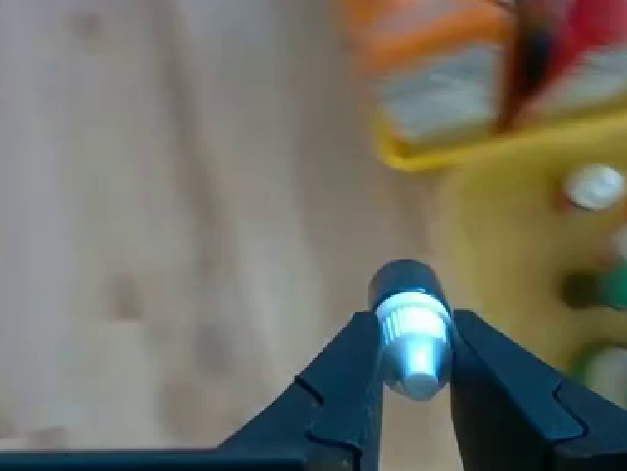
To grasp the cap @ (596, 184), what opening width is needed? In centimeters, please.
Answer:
~2.5 centimeters
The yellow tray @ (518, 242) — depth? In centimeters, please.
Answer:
~26.4 centimeters
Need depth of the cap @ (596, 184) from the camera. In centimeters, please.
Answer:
~22.4 centimeters
